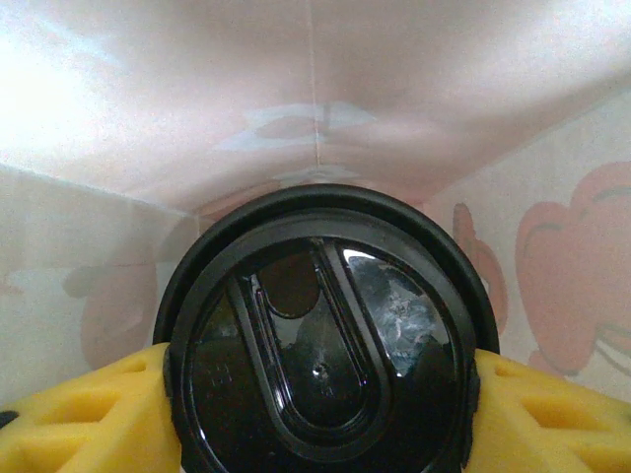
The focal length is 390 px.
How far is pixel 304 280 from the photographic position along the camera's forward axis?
87 millimetres

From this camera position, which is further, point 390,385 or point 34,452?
point 390,385

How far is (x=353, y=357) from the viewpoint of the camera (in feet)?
0.277

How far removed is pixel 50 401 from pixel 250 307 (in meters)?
0.040

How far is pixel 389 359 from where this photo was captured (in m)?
0.084

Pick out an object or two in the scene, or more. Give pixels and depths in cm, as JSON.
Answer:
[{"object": "takeout coffee", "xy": [320, 340], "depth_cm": 8.5}]

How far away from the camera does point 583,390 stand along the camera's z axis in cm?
7.1

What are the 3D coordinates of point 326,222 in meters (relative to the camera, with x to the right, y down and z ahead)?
(0.003, -0.003, 0.086)

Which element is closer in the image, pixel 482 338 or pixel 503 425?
pixel 503 425

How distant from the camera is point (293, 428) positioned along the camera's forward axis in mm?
82

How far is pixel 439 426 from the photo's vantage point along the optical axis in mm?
82

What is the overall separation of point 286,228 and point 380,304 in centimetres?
2.7

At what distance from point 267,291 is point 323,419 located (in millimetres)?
30

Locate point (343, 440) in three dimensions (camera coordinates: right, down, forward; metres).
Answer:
(0.006, 0.044, 0.081)

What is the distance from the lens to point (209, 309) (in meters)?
0.085

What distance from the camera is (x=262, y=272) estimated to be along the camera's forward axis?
8.8 cm

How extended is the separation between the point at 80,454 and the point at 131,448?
0.048ft
